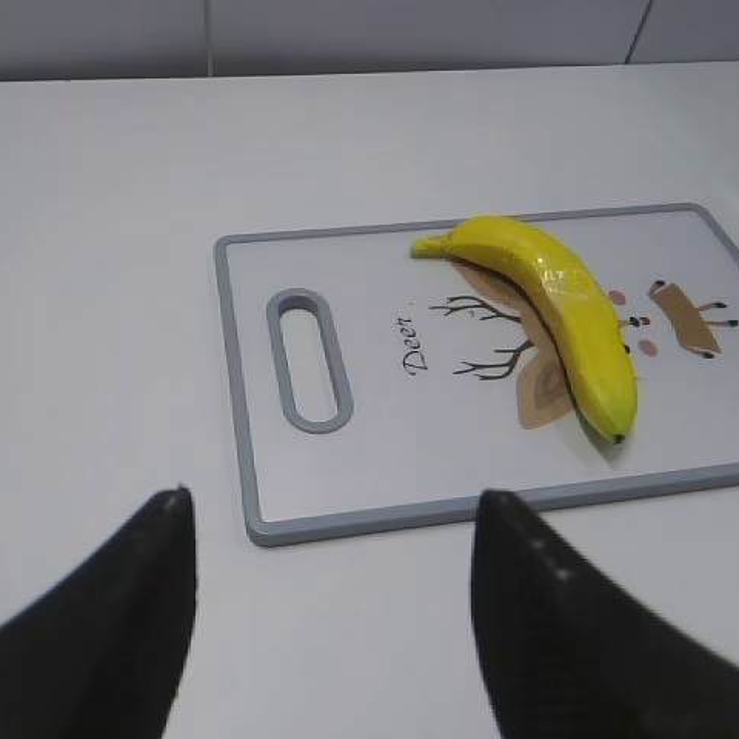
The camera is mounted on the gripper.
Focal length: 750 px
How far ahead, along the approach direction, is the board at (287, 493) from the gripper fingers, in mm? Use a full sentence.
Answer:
Measured along the approach axis, the fingertips are short of the board at (287, 493) by 238 mm.
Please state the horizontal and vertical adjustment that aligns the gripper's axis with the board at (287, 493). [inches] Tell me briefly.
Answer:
You'd move 0.8 in left and 5.3 in down.
